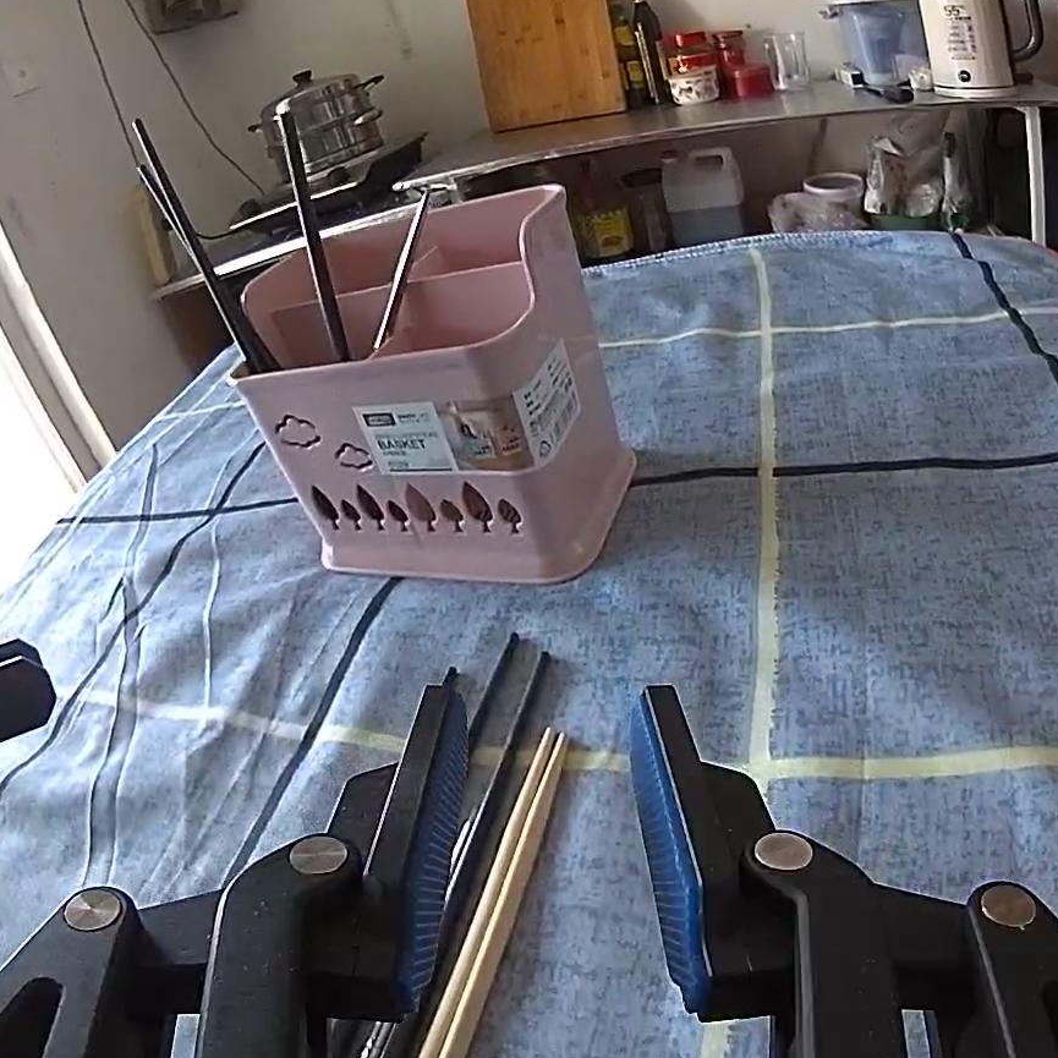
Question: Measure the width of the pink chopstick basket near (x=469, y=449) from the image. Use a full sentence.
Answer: The pink chopstick basket near (x=469, y=449) is approximately 15.4 cm in width.

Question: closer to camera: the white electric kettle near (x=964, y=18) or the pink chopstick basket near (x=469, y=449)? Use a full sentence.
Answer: Of the white electric kettle near (x=964, y=18) and the pink chopstick basket near (x=469, y=449), the lower depth value goes to the pink chopstick basket.

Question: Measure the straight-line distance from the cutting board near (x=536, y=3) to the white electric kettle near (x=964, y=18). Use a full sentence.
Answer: Taking depth into account, the cutting board near (x=536, y=3) and the white electric kettle near (x=964, y=18) are 87.8 cm apart.

